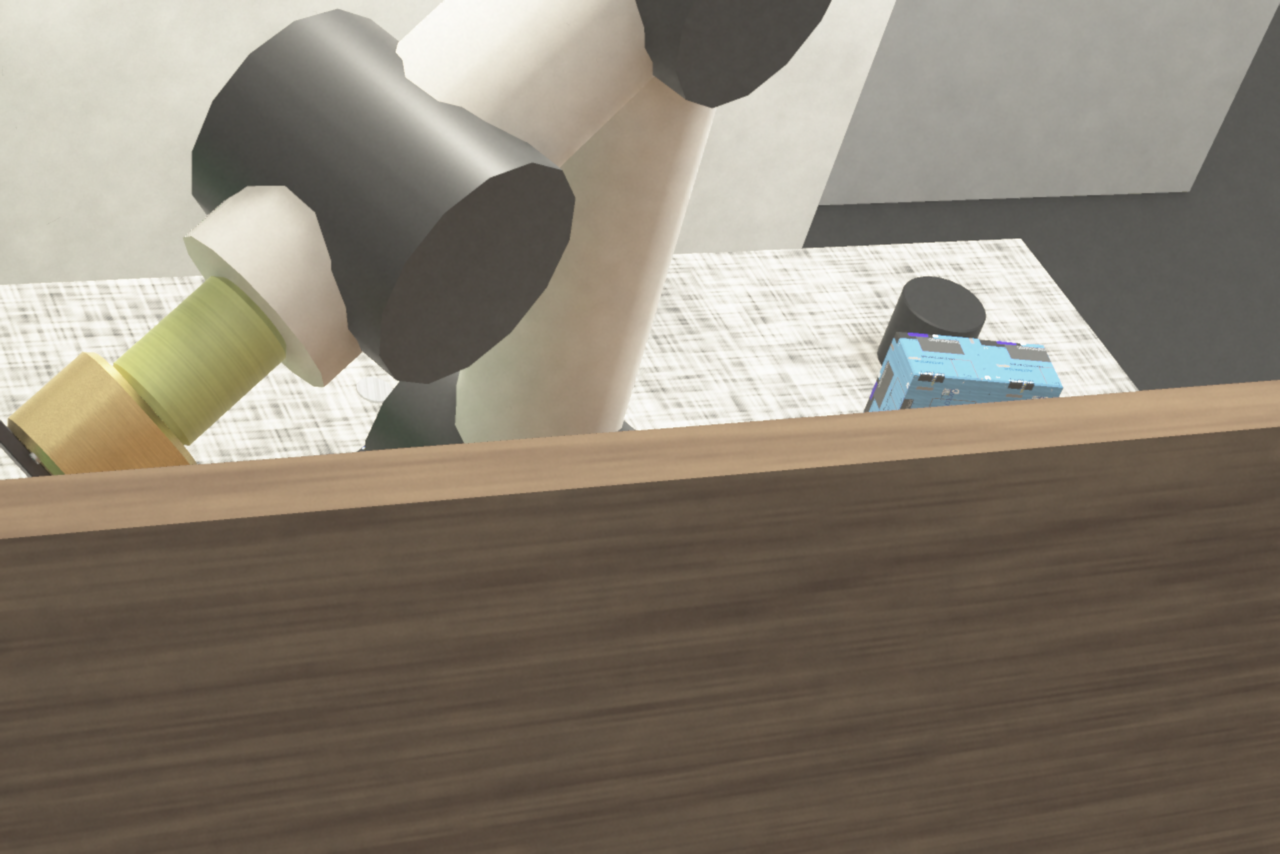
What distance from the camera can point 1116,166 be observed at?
3697 millimetres

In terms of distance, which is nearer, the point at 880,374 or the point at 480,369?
the point at 480,369

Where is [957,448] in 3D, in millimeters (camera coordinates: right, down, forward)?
(88, 6, 789)

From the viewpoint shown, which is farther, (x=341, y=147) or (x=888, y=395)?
(x=888, y=395)

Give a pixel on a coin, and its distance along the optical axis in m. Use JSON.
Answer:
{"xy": [373, 389], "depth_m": 1.670}

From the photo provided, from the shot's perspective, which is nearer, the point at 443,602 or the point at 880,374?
the point at 443,602

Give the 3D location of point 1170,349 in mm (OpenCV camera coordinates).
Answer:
(653, -95, 3492)

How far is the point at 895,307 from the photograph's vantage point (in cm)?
181.8

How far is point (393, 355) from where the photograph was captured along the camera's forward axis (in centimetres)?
109.5

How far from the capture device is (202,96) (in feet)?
6.340

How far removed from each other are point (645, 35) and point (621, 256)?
0.135 meters

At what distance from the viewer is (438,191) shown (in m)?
1.064

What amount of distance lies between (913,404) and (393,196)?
543mm

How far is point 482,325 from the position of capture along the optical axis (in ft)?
3.712

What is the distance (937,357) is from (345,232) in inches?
21.68

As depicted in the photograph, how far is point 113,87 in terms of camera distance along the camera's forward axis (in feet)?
6.224

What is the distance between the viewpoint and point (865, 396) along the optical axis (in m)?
1.801

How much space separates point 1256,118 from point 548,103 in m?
3.050
